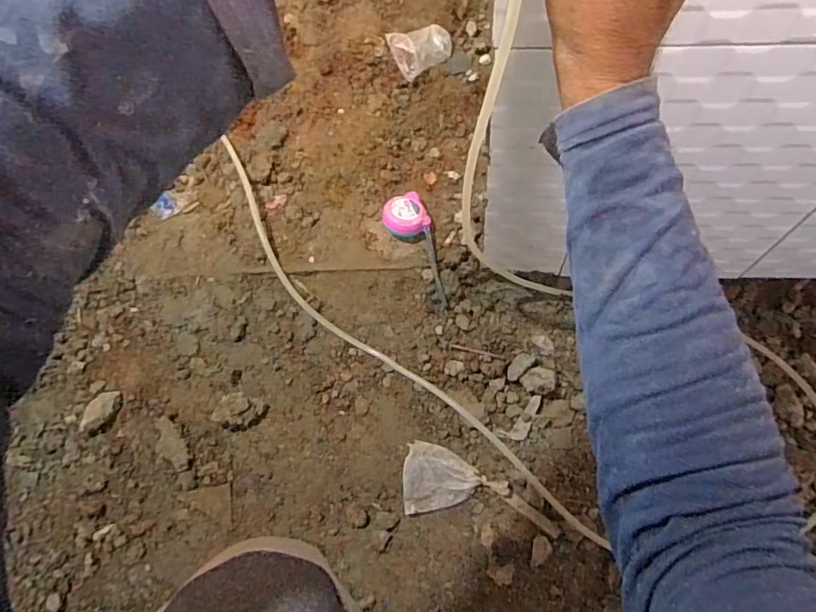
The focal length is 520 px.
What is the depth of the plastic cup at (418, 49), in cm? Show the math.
Edges: (394, 60), (448, 31)
Real size ≈ 10.3 cm
Size in the image = √((448 - 394)² + (60 - 31)²) = 61 px
Depth = focal length · real size / size in the image = 520 · 10.3 / 61 = 87.8 cm
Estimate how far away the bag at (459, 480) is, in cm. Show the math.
Edges: (402, 484), (507, 484)
Real size ≈ 14.6 cm
Size in the image = 507 - 402 = 105 px
Depth = focal length · real size / size in the image = 520 · 14.6 / 105 = 72.3 cm
